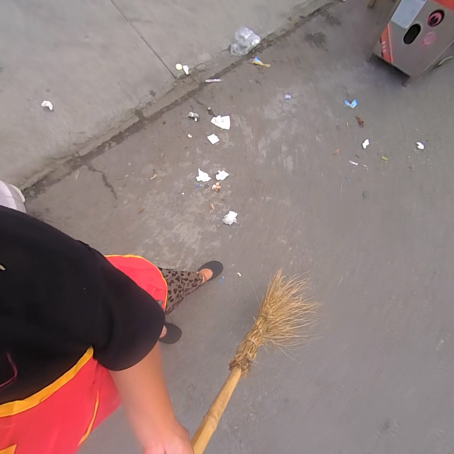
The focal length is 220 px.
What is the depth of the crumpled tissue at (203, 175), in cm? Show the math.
Endpoints: (198, 170), (211, 178)
True span ≈ 10.1 cm
Span in the image = √((211 - 198)² + (178 - 170)²) = 15 px
Distance from the camera = focal length · true span / span in the image = 220 · 10.1 / 15 = 148.1 cm
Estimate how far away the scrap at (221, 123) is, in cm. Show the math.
Endpoints: (210, 121), (230, 121)
True span ≈ 13.9 cm
Span in the image = 230 - 210 = 20 px
Distance from the camera = focal length · true span / span in the image = 220 · 13.9 / 20 = 152.9 cm
